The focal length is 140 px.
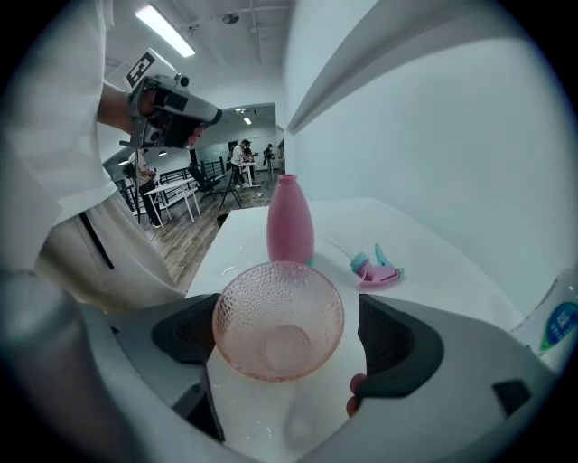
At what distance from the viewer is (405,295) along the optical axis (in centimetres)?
15.6

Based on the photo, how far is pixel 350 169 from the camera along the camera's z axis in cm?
79.0

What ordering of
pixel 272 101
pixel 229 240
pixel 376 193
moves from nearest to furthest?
pixel 229 240 < pixel 376 193 < pixel 272 101

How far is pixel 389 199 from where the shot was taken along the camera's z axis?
50.1 centimetres

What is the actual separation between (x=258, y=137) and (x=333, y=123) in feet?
15.780

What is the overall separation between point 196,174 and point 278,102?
269.0 centimetres

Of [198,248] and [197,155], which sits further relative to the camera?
[197,155]

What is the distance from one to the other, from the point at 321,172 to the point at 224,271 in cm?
140.4

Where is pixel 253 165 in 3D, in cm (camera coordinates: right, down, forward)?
(-113.1, -217.5, 438.1)

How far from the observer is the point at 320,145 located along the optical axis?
1.289m

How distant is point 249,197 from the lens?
346.4cm

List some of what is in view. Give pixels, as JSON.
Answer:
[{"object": "counter", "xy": [433, 259]}, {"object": "pink glass cup", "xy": [277, 316]}]

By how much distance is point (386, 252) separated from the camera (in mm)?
242

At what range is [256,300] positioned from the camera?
0.084 metres

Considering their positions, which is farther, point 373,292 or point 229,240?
point 229,240

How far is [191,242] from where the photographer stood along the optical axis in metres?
1.797

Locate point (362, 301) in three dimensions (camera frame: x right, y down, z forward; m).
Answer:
(0.042, 0.040, 0.066)

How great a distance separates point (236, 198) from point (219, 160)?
277.2cm
